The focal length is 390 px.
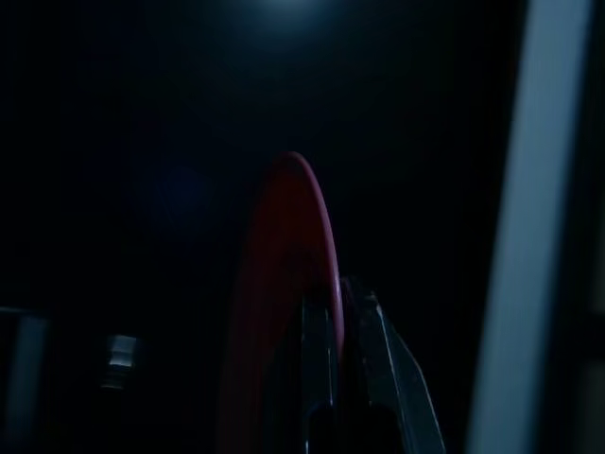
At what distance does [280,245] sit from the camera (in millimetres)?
168

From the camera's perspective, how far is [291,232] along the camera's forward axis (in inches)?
6.19

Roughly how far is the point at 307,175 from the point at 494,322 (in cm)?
73.2

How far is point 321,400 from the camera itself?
0.07m

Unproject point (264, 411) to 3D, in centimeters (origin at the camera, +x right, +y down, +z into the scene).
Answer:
(-0.8, 3.4, 7.0)

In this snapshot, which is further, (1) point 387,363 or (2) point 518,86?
(2) point 518,86

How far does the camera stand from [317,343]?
78 millimetres

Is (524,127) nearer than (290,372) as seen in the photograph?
No

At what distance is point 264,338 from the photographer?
7.14 inches

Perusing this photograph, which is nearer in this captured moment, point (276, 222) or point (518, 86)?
point (276, 222)

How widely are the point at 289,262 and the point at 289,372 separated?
0.09 meters

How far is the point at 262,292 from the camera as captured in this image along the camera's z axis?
186mm

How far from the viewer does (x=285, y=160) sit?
0.515ft

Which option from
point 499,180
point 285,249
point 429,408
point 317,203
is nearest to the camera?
point 429,408

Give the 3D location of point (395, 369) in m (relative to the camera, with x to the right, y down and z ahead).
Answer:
(0.017, 0.027, 0.071)

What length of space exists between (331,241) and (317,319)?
0.068 ft

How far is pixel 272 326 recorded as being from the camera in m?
0.17

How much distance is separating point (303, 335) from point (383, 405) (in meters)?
0.02

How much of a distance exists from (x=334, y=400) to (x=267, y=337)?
116 mm

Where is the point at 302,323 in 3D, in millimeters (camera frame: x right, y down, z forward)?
(-1, 21, 83)

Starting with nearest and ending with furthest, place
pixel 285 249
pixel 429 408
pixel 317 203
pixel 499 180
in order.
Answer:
pixel 429 408 < pixel 317 203 < pixel 285 249 < pixel 499 180

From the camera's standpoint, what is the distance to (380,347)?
75 mm
